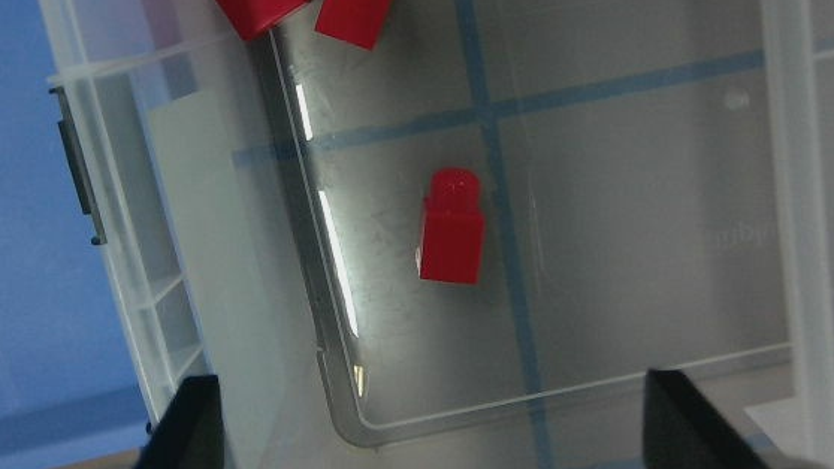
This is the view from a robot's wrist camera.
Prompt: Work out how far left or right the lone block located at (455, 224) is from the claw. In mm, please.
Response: right 28 mm

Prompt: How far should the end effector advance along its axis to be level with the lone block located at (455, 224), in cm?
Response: 20.1 cm

